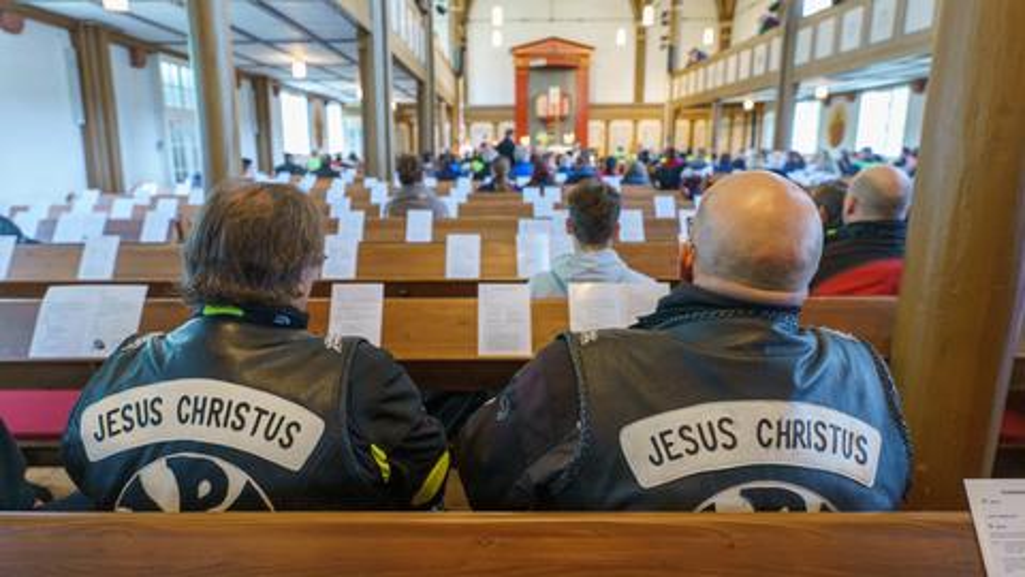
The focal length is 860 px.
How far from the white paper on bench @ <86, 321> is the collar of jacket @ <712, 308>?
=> about 1.449 m
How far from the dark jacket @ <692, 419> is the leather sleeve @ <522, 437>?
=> about 0.234 m
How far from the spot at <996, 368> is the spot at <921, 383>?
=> about 0.119 m
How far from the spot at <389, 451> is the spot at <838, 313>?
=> about 1.234 m
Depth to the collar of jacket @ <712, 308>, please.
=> about 1.190 m
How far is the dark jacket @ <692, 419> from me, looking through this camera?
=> about 1.121 m
